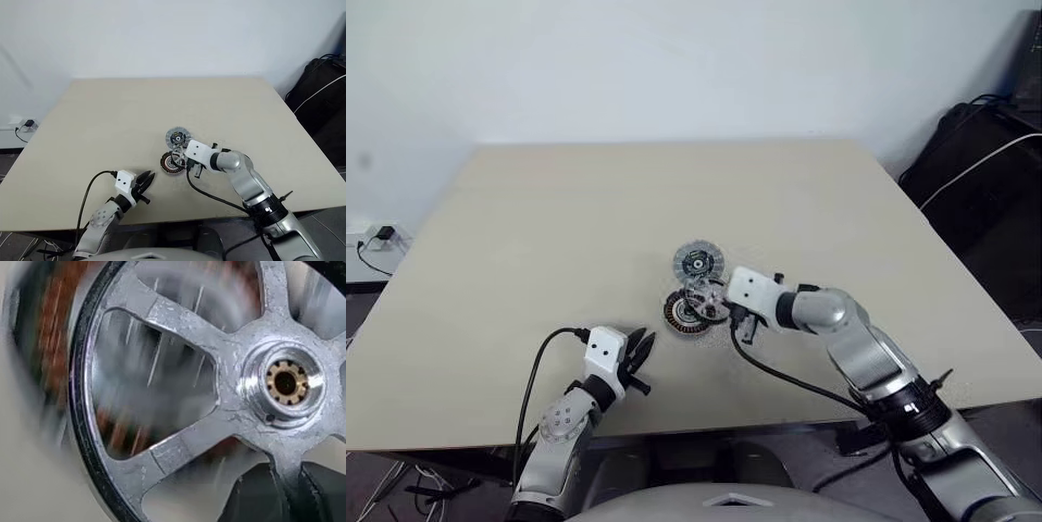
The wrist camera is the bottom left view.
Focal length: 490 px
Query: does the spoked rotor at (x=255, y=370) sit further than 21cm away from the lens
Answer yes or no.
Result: no
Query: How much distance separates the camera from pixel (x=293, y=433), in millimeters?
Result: approx. 94mm
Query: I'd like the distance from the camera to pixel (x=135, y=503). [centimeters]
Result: approx. 8.6cm
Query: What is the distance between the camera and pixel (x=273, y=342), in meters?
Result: approx. 0.095m
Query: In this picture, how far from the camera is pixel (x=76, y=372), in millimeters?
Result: approx. 93mm
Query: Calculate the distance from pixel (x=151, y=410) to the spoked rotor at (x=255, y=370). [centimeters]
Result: approx. 4.9cm
